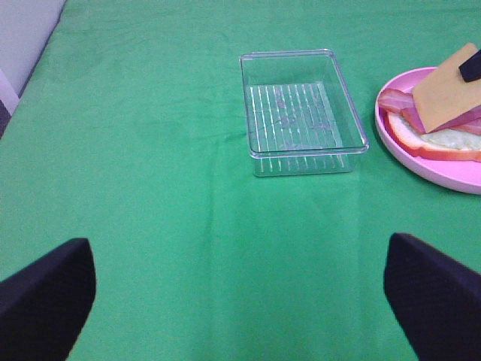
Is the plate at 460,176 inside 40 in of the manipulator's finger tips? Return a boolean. true
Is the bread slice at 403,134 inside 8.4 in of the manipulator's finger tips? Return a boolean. false
